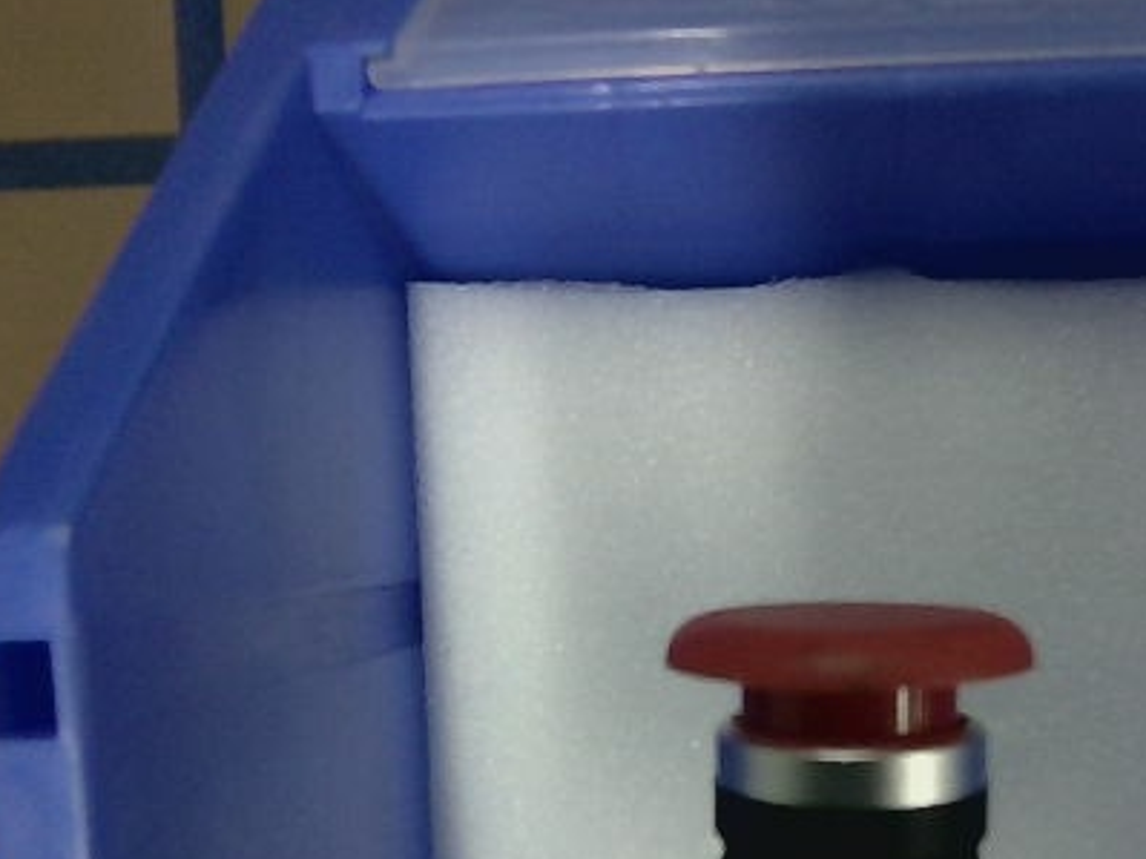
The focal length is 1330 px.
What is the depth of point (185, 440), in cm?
16.1
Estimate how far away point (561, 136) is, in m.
0.207
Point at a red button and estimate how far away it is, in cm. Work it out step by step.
Location: (828, 670)
Edge pixels: (693, 675), (1012, 675)
Span in pixels = 1012 - 693 = 319 px
Real span ≈ 3.4 cm
Depth = focal length * real span / span in pixels = 1330 * 3.4 / 319 = 14.2 cm
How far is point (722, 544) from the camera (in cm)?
24.1
